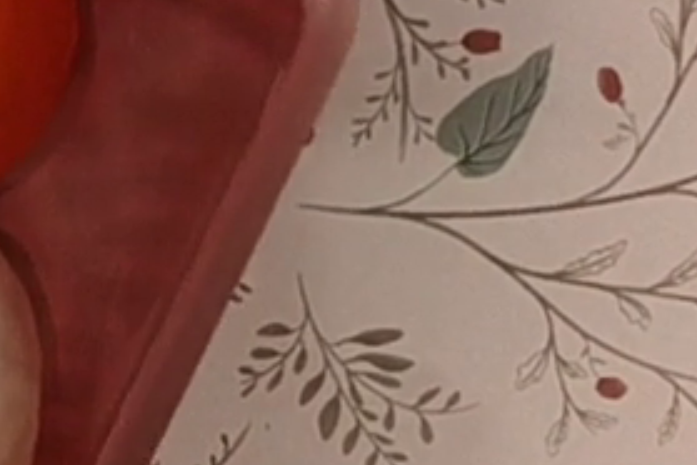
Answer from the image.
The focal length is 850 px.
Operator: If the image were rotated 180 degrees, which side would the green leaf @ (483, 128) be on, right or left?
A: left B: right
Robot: A: left
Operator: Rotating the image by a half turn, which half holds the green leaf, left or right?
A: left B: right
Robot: A: left
